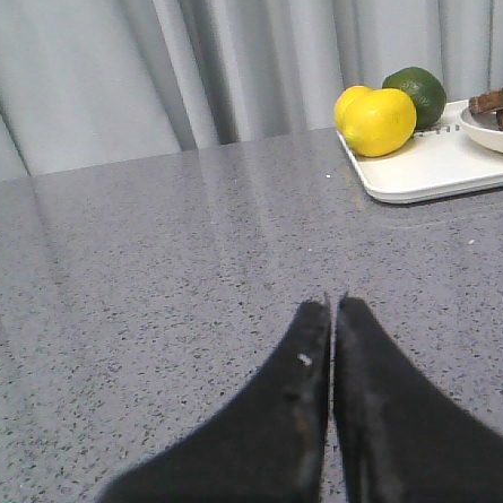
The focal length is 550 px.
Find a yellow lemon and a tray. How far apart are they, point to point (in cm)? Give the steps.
Yellow lemon: at (379, 119), depth ≈ 52.3 cm
Tray: at (439, 164), depth ≈ 50.4 cm
Offset across the image ≈ 6.9 cm
Depth offset = 52.3 - 50.4 = 1.9 cm
Distance = sqrt(offset across the image^2 + depth offset^2) = sqrt(6.9^2 + 1.9^2) = 7.2 cm
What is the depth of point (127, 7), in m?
0.66
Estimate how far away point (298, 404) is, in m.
0.08
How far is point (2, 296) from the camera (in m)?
0.39
